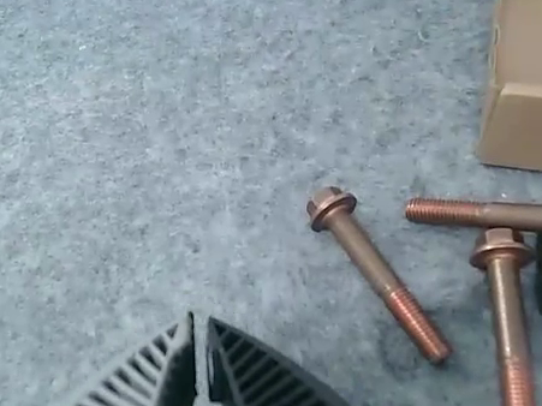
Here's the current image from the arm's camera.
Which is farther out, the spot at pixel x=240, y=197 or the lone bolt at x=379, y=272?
spot at pixel x=240, y=197

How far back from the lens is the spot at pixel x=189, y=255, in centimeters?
20.2

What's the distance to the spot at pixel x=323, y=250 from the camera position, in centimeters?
20.0

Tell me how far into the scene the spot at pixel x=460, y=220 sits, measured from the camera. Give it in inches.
7.5

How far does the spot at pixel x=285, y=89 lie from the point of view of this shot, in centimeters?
24.6

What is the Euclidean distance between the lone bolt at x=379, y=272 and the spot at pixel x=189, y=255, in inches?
2.7

